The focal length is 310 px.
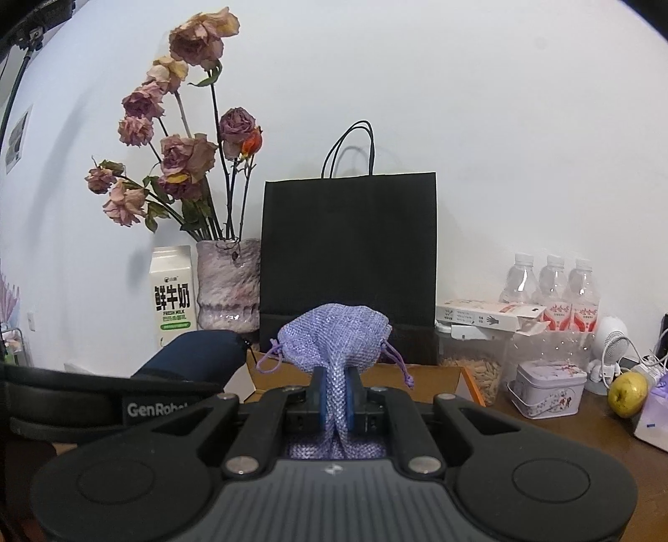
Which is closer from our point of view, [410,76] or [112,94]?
[410,76]

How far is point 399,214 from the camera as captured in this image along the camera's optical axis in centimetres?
38.9

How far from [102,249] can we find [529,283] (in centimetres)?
101.9

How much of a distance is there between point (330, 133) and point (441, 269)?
0.314 m

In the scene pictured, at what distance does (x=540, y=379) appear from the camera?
348 mm

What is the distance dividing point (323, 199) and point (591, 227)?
19.07 inches

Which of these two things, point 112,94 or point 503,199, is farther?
point 112,94

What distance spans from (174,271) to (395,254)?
34.1 centimetres

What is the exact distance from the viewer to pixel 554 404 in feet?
1.121

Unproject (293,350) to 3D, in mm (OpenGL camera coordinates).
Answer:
(-23, -28, -170)

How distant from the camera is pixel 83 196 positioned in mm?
696

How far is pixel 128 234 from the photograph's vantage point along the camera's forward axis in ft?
2.165

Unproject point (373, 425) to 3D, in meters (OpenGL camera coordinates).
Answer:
(0.011, -0.038, -0.089)

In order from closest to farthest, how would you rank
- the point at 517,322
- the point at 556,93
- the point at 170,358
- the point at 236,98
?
the point at 170,358, the point at 517,322, the point at 556,93, the point at 236,98

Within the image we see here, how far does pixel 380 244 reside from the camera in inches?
15.89

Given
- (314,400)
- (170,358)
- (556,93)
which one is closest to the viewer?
(314,400)

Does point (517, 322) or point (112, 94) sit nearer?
point (517, 322)

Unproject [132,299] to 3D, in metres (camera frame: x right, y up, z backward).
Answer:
(-0.530, 0.002, -0.687)

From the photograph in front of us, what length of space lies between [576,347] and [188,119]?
0.913m

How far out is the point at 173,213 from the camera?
459 mm

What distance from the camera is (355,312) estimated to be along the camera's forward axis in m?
0.180

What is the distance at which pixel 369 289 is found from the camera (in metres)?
0.417

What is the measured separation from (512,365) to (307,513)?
48.6 centimetres
